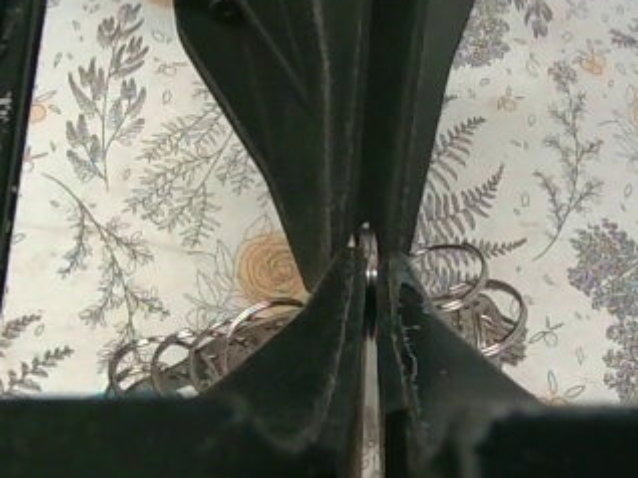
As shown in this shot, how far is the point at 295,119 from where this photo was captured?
164mm

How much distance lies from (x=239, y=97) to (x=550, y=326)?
227 millimetres

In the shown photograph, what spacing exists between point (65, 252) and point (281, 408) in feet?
0.93

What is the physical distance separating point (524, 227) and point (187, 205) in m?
0.16

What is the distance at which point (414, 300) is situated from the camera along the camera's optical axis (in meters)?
0.12

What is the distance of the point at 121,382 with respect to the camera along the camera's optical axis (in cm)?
31.9

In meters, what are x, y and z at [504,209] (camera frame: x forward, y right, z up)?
(0.381, 0.091, 0.014)

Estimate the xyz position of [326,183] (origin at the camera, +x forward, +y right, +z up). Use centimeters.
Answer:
(15.1, 0.2, 1.1)

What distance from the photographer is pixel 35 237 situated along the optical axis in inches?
13.45

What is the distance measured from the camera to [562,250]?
37.5cm

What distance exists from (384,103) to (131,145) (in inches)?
9.49

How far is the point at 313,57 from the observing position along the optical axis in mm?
150

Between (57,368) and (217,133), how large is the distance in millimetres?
129

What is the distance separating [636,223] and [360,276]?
302 millimetres

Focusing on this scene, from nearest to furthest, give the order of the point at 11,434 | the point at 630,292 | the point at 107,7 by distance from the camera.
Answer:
the point at 11,434 < the point at 630,292 < the point at 107,7

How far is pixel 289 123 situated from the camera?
0.544 feet

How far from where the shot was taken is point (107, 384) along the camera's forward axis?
31.8cm

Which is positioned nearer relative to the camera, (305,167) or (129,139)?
(305,167)

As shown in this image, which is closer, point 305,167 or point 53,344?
point 305,167

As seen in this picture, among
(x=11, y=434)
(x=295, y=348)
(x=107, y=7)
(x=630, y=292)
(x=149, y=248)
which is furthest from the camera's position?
(x=107, y=7)

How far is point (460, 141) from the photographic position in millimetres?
396

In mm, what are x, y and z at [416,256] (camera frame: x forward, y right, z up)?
(362, 45, -8)

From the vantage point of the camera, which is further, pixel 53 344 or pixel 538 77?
pixel 538 77
